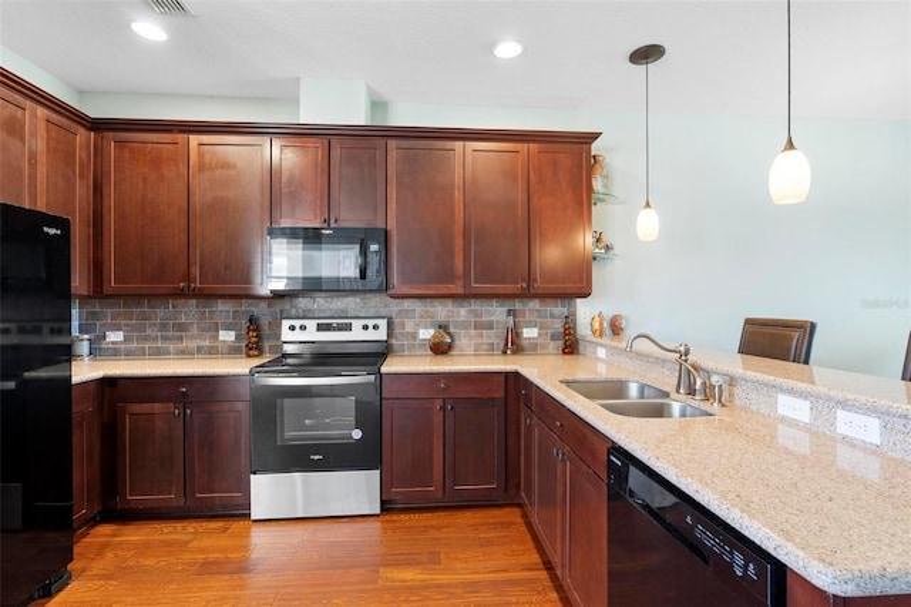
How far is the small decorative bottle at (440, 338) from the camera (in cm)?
305.9
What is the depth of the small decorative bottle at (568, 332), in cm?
316.6
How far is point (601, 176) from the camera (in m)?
3.133
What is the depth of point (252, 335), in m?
2.973
